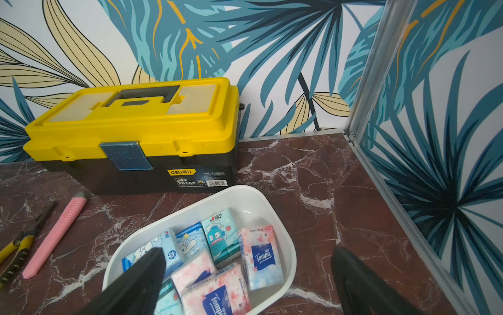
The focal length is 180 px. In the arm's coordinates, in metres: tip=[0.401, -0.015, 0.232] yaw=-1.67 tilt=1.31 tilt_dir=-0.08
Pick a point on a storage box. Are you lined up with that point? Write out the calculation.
Storage box: at (145, 138)
Going straight down, the gripper lands: below the image
Error right in the image ≈ -0.167 m
Error up in the image ≈ 0.186 m
Image right, in the arm's axes = (cos(yaw), sin(yaw)) = (cos(-1.67), sin(-1.67)) = (-0.099, -0.995)
Image up, in the arm's axes = (-sin(yaw), cos(yaw)) = (0.995, -0.099)
Move = error right × image right + error up × image up = -0.167 × (-0.099, -0.995) + 0.186 × (0.995, -0.099) = (0.202, 0.148) m
New position = tip + move = (0.401, -0.015) + (0.202, 0.148) = (0.603, 0.133) m
Distance to move = √(0.202² + 0.148²) = 0.250 m
Lined up (within 0.02 m)? 0.250 ≥ 0.02, so no
